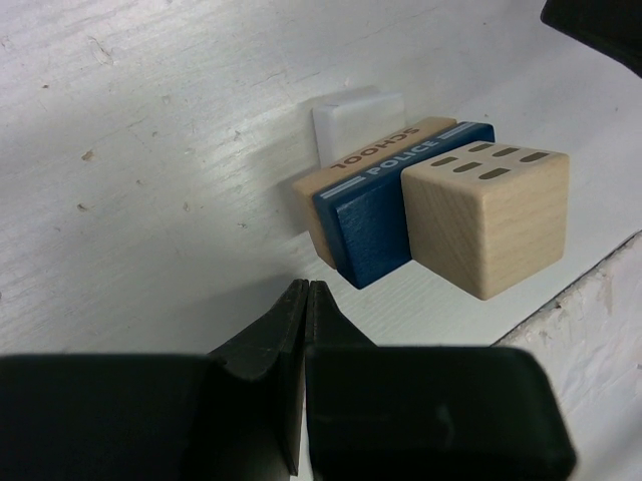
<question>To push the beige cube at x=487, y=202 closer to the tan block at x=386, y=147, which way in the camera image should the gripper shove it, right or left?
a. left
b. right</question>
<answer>a</answer>
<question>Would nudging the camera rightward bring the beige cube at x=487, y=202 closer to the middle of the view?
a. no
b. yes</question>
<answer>b</answer>
